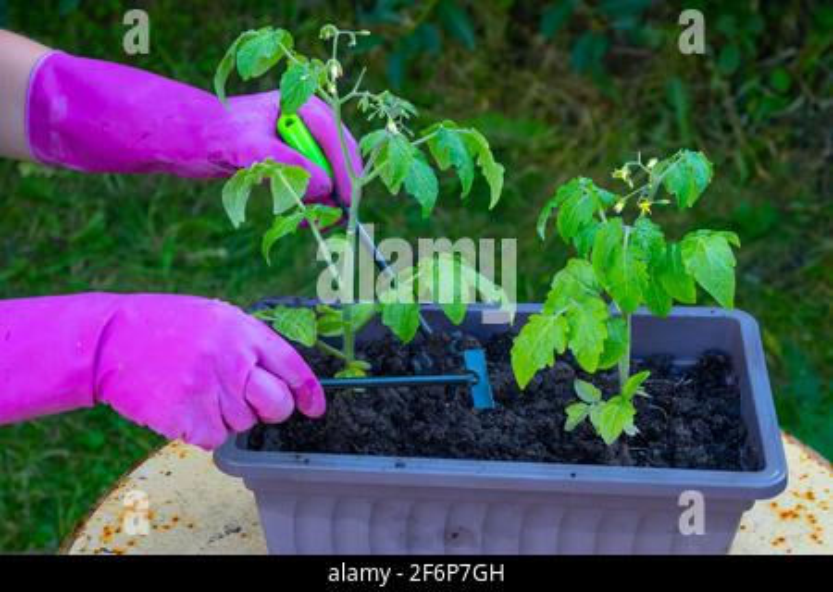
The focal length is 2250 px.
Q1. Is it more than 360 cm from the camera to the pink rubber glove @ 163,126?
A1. no

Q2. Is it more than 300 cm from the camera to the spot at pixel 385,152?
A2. no

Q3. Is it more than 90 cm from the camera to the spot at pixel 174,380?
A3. yes

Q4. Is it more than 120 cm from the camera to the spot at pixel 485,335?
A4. yes

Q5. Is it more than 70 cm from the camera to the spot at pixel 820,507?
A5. yes

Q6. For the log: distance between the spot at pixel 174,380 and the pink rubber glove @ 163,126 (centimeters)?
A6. about 26.9 cm

